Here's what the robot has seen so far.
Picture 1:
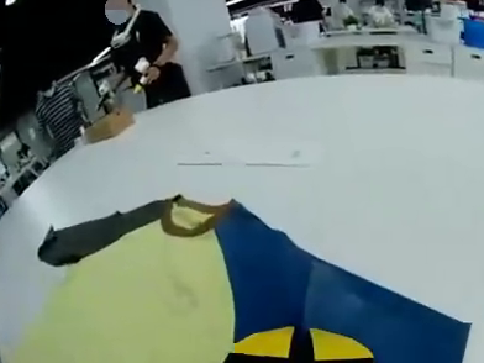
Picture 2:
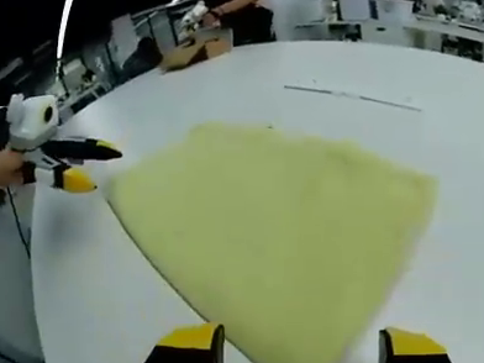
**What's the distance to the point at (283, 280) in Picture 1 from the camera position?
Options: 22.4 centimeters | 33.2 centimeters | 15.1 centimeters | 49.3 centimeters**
22.4 centimeters

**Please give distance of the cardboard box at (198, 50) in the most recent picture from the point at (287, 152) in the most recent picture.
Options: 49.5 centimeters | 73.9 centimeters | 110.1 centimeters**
110.1 centimeters

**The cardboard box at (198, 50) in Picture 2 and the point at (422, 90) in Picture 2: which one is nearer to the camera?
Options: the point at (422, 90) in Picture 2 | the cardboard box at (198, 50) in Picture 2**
the point at (422, 90) in Picture 2

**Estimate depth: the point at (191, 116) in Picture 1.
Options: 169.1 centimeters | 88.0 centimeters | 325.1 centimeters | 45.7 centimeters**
88.0 centimeters

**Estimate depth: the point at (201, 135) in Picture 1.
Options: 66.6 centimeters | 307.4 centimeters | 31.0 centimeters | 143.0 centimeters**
66.6 centimeters

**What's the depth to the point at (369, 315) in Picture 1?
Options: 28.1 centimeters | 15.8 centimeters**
15.8 centimeters

